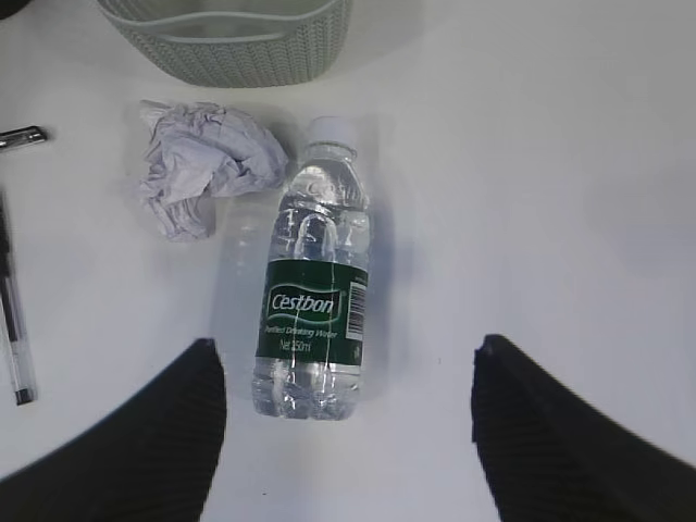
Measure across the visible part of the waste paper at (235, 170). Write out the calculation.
Real size ~ 8.7 cm
Opposite edges: (147, 170), (286, 170)
Apparent size = 286 - 147 = 139 px
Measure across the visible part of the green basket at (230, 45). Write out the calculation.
Real size ~ 12.6 cm
Opposite edges: (132, 44), (343, 44)
Apparent size = 343 - 132 = 211 px
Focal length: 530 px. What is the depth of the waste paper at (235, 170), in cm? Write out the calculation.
Distance from the camera = focal length * real size / apparent size = 530 * 8.7 / 139 = 33.2 cm
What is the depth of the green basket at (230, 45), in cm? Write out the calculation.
Distance from the camera = focal length * real size / apparent size = 530 * 12.6 / 211 = 31.6 cm
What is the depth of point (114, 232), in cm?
35.8
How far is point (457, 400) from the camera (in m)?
0.326
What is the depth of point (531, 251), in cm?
34.6
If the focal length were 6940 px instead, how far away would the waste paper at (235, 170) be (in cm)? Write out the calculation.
Distance from the camera = focal length * real size / apparent size = 6940 * 8.7 / 139 = 434.4 cm
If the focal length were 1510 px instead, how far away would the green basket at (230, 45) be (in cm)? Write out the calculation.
Distance from the camera = focal length * real size / apparent size = 1510 * 12.6 / 211 = 90.2 cm
